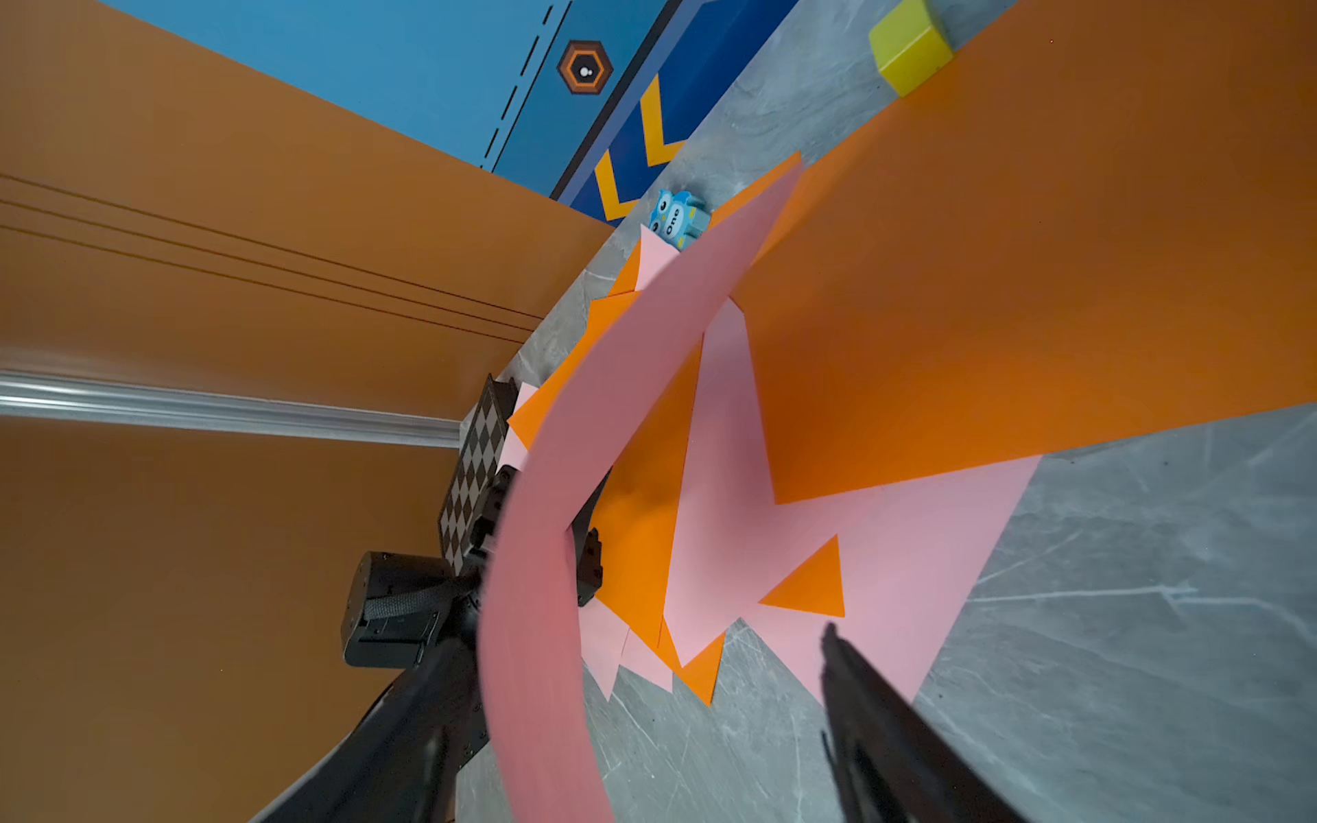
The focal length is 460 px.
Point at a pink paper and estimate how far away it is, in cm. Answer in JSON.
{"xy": [916, 550], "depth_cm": 24.6}
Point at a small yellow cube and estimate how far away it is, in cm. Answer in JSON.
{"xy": [907, 41], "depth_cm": 25.5}
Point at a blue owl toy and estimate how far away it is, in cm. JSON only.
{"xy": [679, 218], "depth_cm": 42.2}
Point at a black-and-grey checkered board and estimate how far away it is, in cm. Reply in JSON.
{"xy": [477, 461], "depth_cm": 71.6}
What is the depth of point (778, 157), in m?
0.36
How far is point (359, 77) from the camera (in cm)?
38.5
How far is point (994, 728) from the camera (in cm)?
21.1
